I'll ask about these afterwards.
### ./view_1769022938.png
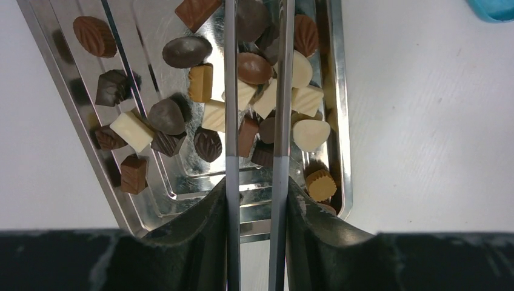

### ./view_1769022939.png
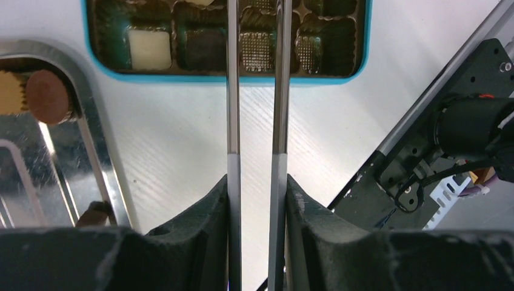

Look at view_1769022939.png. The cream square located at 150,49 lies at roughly nineteen centimetres from the camera.
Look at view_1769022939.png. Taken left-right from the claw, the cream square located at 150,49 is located eight centimetres to the left.
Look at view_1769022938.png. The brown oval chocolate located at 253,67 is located eleven centimetres from the end effector's fingertips.
